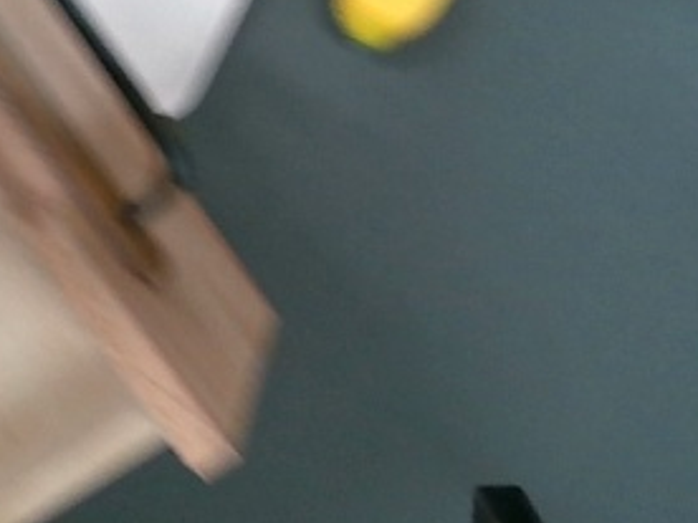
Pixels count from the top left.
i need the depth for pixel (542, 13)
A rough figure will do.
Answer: That's 55 centimetres.
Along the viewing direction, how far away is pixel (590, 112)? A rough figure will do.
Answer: That's 57 centimetres.
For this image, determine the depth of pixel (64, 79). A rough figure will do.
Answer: I'd say 31 centimetres.
